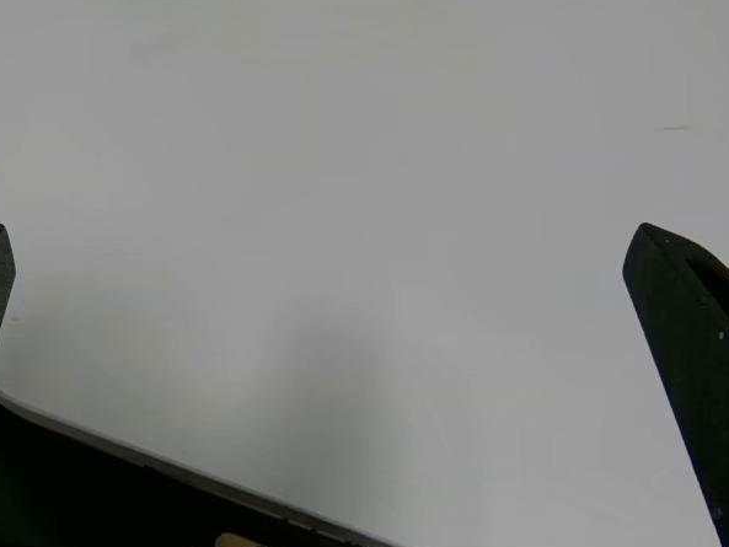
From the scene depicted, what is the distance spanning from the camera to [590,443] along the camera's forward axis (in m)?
0.26

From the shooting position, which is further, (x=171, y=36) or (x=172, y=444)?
(x=171, y=36)

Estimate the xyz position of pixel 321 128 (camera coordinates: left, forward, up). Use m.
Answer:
(0.016, 0.290, 0.052)

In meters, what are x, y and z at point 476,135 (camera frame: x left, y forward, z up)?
(-0.040, 0.304, 0.051)

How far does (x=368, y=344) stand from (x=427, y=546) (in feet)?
0.21

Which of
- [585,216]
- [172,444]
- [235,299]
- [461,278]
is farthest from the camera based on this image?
[585,216]

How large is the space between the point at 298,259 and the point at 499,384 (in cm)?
7.6

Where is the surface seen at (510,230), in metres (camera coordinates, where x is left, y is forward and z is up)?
(-0.050, 0.290, 0.015)

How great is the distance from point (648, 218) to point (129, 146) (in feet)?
0.61

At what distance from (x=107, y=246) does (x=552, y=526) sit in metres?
0.16

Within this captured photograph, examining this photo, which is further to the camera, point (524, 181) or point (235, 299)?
point (524, 181)

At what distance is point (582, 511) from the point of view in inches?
9.93

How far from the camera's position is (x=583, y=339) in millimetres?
277

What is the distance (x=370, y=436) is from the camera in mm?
246

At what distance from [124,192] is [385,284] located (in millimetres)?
93

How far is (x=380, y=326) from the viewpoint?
0.26 m

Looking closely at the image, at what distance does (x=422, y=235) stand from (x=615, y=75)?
0.376ft

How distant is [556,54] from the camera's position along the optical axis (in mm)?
331

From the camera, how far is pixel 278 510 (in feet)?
0.76

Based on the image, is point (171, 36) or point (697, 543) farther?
point (171, 36)

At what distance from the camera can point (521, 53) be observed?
0.33 meters

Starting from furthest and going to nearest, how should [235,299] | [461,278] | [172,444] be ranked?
1. [461,278]
2. [235,299]
3. [172,444]

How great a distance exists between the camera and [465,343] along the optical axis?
26.7cm
